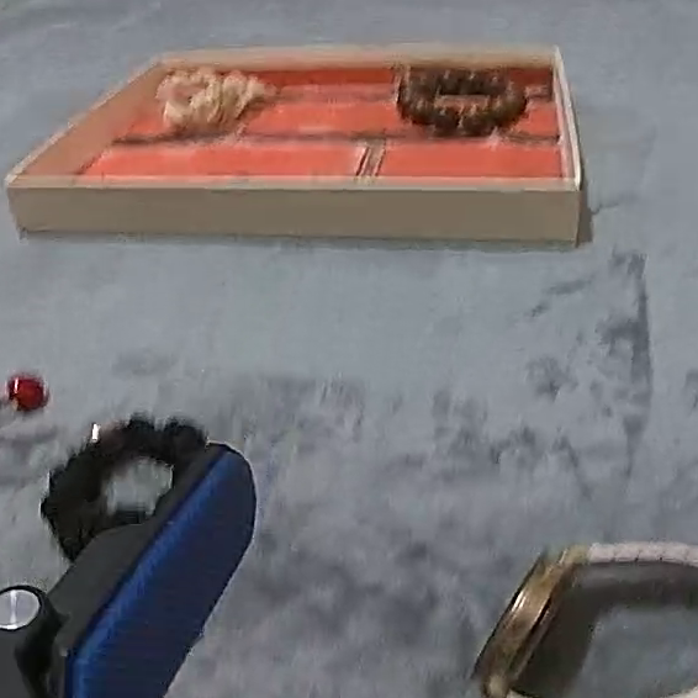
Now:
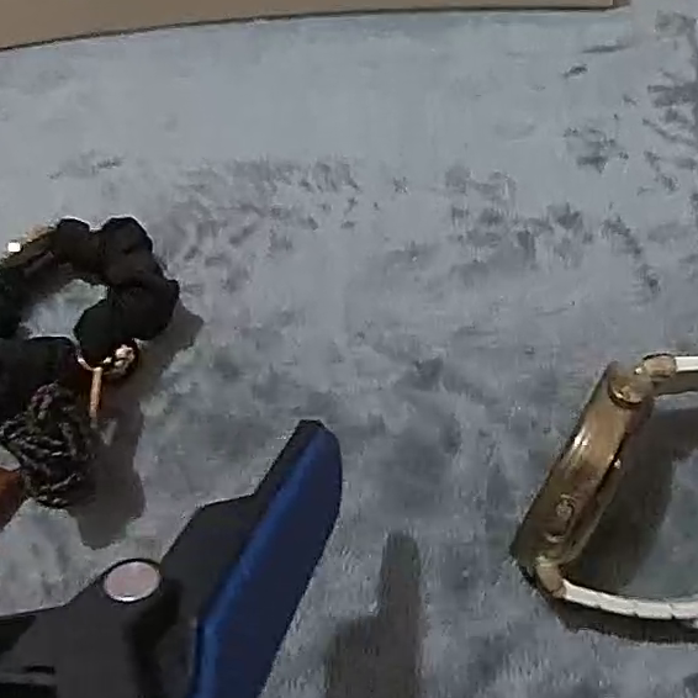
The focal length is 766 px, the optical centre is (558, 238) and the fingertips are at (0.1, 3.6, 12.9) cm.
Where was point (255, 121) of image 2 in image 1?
[281, 341]
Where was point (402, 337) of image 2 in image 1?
[398, 524]
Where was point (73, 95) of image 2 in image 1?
[122, 295]
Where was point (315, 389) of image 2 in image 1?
[333, 559]
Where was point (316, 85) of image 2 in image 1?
[329, 312]
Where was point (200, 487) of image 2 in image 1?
[247, 623]
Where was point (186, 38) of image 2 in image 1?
[217, 253]
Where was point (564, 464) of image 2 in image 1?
[508, 617]
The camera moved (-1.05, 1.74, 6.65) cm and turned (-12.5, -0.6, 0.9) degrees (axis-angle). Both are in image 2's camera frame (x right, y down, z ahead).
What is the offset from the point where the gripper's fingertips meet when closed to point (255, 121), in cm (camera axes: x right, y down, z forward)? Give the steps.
Match in image 1: (281, 341)
Lens distortion: too large to triangulate
Estimated depth ≈ 24.3 cm
Right of the camera ≈ -10.3 cm
Down from the camera ≈ -4.0 cm
Offset = (right, down, depth) − fingertips = (-10.3, -4.0, 24.3) − (0.1, 3.6, 12.9) = (-10.4, -7.6, 11.4) cm
Between the fingers? no
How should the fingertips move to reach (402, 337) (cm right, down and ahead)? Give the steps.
Match in image 1: (398, 524)
Lens distortion: too large to triangulate
Estimated depth ≈ 17.9 cm
Right of the camera = (x − centre x) × depth ÷ focal length = (402 − 558) × 17.9 ÷ 766 = -3.6 cm
Down from the camera = (y − centre y) × depth ÷ focal length = (337 − 238) × 17.9 ÷ 766 = 2.3 cm
Offset = (right, down, depth) − fingertips = (-3.6, 2.3, 17.9) − (0.1, 3.6, 12.9) = (-3.7, -1.3, 5.0) cm
Between the fingers? no
